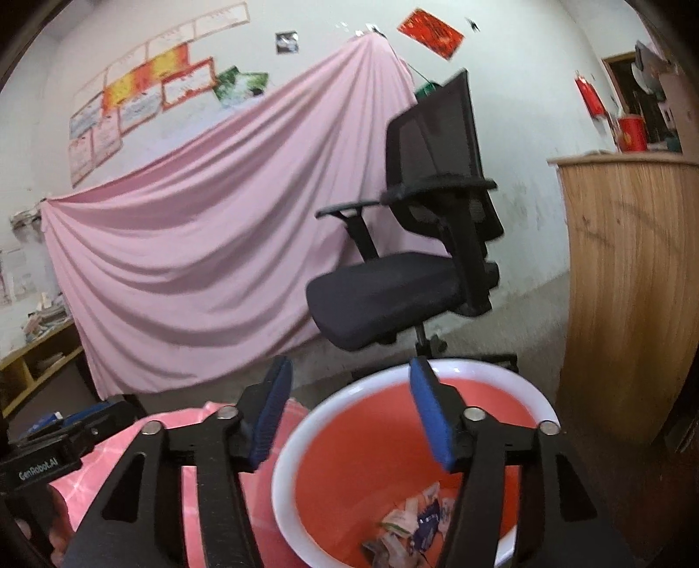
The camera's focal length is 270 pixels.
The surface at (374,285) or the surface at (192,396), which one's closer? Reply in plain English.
The surface at (374,285) is in front.
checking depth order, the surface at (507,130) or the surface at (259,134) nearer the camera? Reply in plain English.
The surface at (259,134), it seems.
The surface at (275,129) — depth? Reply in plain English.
About 88.1 centimetres.
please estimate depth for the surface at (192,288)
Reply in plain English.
The depth is 94.6 centimetres.
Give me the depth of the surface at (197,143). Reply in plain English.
About 82.9 centimetres.
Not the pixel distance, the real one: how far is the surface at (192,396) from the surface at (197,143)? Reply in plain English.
I get 115.9 centimetres.
